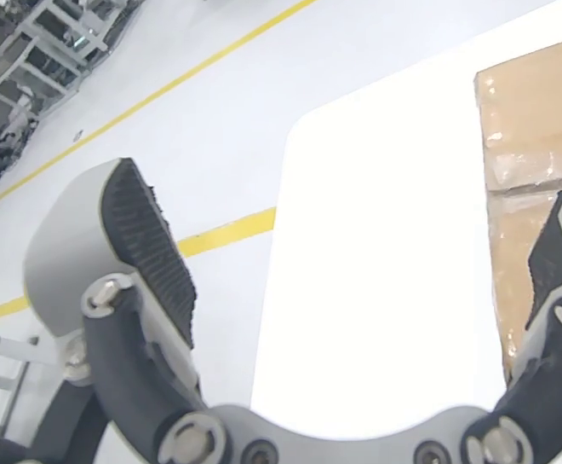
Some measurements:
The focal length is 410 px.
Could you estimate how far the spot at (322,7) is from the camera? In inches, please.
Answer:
81.5 in or so.
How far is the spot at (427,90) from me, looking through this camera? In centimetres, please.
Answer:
Roughly 52.8 cm from the viewpoint.
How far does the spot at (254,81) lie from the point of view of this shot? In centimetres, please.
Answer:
216.5 cm.
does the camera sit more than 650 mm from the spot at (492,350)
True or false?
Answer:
false
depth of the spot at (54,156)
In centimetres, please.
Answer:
381.1 cm or so.
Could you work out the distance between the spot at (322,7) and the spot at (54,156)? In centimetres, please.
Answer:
Roughly 285.8 cm in a straight line.
